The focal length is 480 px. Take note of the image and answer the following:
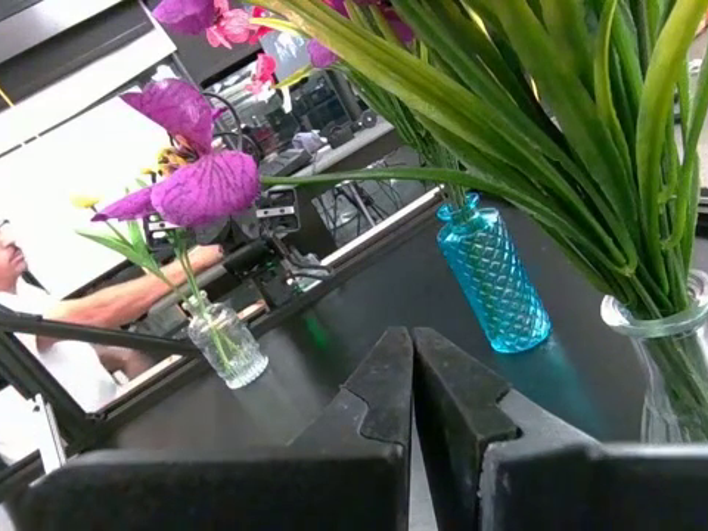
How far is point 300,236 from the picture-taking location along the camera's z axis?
1.14 meters

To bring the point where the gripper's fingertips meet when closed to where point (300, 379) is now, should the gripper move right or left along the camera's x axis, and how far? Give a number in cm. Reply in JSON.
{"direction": "left", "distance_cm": 7.8}

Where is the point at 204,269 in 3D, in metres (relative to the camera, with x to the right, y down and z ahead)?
(-0.218, 0.005, 0.709)

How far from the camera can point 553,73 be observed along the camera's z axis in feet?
0.44

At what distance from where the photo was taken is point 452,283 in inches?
22.65

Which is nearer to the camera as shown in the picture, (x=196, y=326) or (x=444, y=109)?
(x=444, y=109)

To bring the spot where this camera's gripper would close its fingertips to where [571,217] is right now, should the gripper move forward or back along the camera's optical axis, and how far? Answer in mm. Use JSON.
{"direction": "forward", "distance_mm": 44}

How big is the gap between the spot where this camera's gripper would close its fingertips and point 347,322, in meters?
0.54

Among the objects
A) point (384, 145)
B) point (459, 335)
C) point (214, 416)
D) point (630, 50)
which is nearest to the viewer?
point (630, 50)

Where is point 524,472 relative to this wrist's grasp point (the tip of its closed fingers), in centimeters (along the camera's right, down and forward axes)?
(0.3, 0.3, -6.0)

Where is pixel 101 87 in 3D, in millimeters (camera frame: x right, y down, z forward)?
(-1662, -1171, 3191)

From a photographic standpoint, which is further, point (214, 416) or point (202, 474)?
point (214, 416)

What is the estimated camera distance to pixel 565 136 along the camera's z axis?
144 mm

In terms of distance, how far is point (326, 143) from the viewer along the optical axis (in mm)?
1294

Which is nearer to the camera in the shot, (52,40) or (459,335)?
(459,335)

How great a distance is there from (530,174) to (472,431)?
109mm

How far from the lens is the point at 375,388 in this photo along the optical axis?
0.07 meters

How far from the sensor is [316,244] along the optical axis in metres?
1.16

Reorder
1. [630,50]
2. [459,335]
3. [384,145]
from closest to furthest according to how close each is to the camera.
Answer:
[630,50] < [459,335] < [384,145]

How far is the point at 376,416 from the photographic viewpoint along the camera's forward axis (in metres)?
0.07

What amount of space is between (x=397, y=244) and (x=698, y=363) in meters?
0.68

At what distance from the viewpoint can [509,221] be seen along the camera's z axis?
648 mm

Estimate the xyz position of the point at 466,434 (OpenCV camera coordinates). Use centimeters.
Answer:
(1.5, 2.3, 6.4)

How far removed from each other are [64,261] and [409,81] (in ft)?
10.94

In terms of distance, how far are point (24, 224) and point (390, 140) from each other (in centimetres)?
264.9

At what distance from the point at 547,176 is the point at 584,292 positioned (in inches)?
12.60

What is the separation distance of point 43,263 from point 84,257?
0.742 feet
